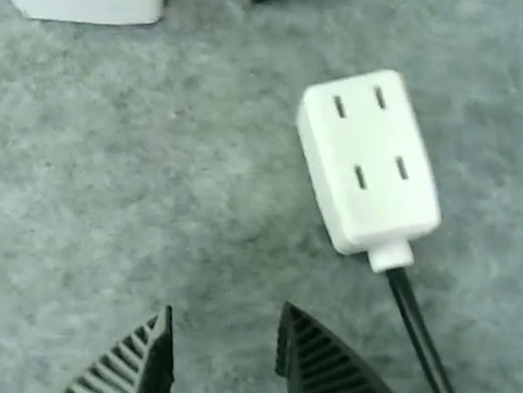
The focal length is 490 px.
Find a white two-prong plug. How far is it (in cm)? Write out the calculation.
Position in the image: (366, 158)
Edges: (345, 79), (396, 267)
Apparent size = √((396 − 345)² + (267 − 79)²) = 195 px
Actual size ≈ 5.6 cm
Depth = focal length × actual size / apparent size = 490 × 5.6 / 195 = 14.1 cm
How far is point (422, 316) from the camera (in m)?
0.15
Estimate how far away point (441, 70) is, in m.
0.16
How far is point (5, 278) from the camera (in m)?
0.15
